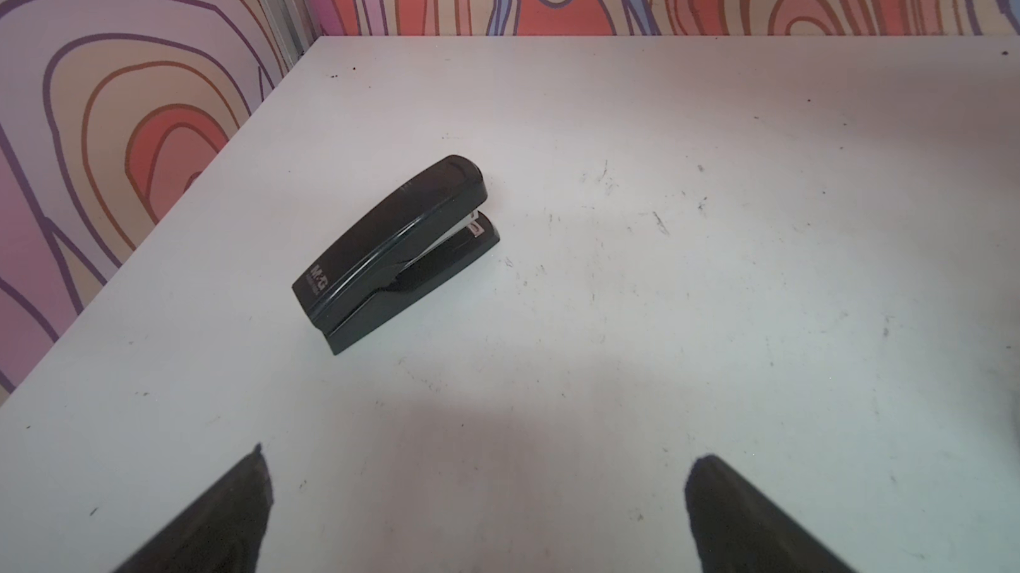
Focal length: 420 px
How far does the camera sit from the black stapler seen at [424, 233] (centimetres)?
approx. 19.6 cm
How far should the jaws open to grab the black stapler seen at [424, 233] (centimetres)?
approx. 4.7 cm
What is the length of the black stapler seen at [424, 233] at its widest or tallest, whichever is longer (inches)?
approx. 3.8 in
